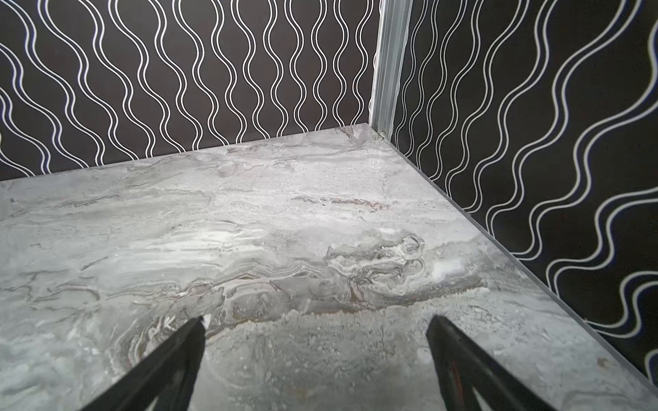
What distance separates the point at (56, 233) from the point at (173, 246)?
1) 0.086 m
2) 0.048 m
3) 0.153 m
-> 3) 0.153 m
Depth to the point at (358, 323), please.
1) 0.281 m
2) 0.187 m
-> 2) 0.187 m
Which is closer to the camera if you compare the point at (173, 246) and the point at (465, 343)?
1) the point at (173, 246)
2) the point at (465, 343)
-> 2) the point at (465, 343)
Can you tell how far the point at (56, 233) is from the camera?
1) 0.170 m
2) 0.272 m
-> 2) 0.272 m
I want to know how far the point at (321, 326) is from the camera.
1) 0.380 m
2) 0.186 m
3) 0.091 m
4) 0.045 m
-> 2) 0.186 m
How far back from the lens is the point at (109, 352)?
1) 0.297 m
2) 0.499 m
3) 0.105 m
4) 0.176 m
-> 4) 0.176 m
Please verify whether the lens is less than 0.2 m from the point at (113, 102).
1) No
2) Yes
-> 1) No
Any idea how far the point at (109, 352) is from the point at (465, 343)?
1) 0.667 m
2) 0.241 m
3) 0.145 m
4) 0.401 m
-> 2) 0.241 m
